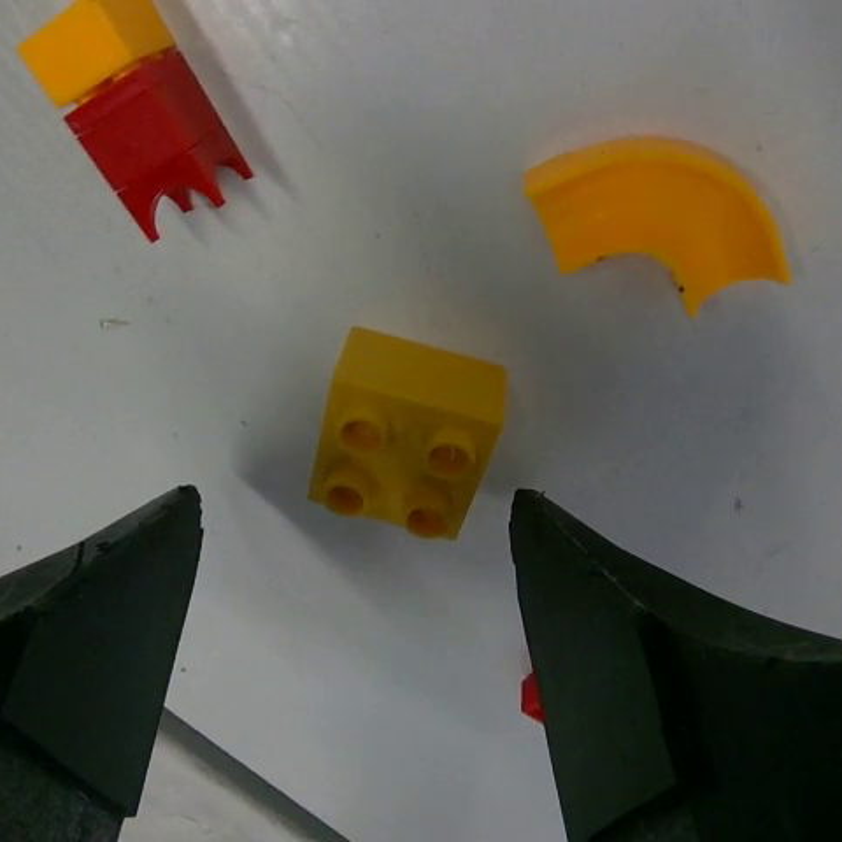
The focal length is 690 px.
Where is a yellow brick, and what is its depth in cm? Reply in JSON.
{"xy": [416, 413], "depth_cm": 12.3}
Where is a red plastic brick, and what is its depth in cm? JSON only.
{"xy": [149, 130], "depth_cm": 10.5}
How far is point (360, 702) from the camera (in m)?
0.21
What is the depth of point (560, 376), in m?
0.13
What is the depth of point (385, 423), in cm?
12.4
